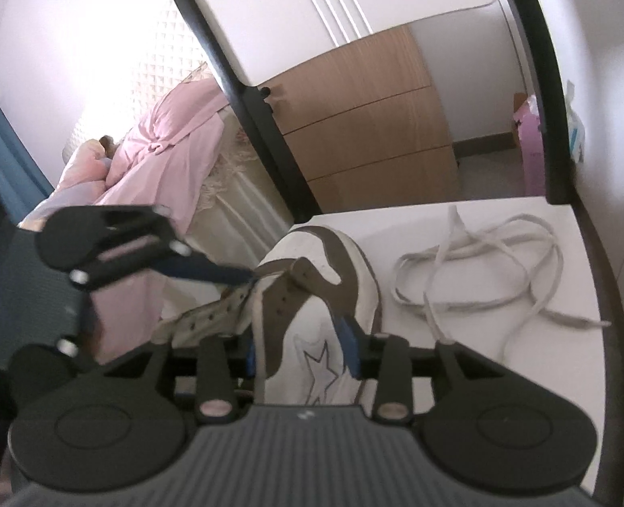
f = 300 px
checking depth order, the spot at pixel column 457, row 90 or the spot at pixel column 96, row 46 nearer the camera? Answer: the spot at pixel column 457, row 90
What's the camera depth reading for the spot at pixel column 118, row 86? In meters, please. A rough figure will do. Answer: approximately 1.05 m
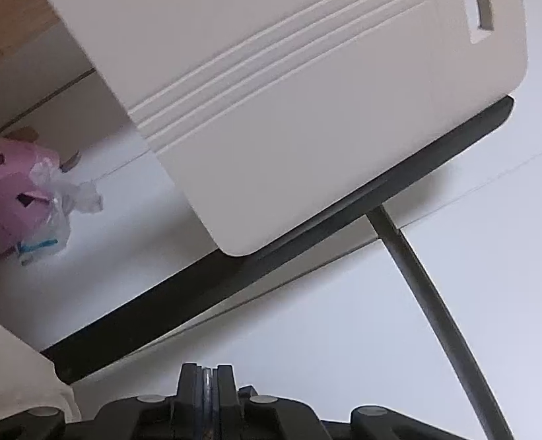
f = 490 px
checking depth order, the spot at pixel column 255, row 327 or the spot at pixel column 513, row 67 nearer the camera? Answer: the spot at pixel column 513, row 67
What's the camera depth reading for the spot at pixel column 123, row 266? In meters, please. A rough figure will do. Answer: approximately 0.73 m
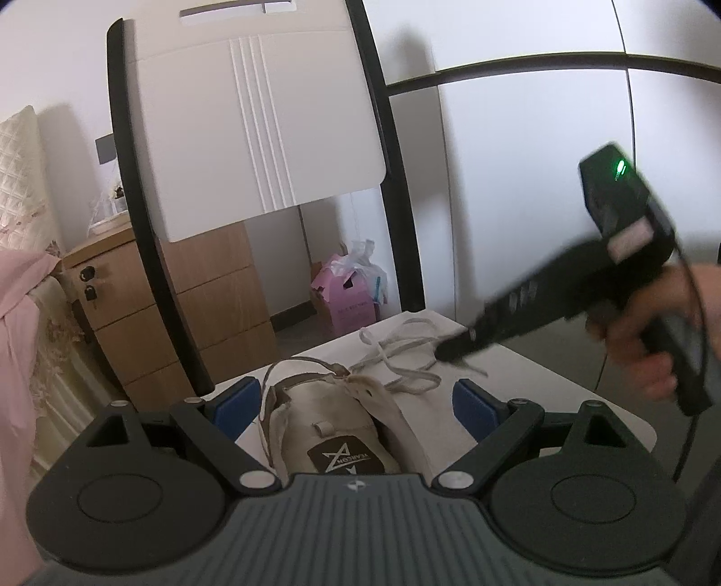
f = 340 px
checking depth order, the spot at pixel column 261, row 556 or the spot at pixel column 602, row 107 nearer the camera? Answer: the spot at pixel column 261, row 556
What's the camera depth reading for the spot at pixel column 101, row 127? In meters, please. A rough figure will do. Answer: approximately 0.73 m
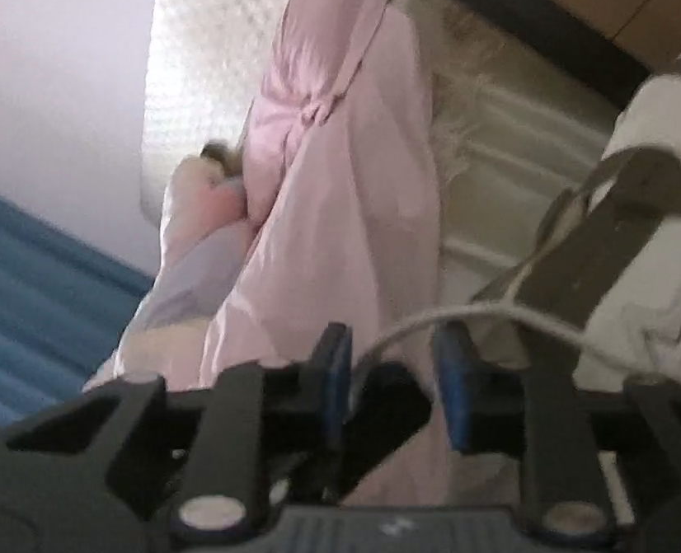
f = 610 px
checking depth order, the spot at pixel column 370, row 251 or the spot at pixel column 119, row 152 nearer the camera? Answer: the spot at pixel column 370, row 251
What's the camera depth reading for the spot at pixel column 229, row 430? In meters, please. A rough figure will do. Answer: approximately 0.08 m
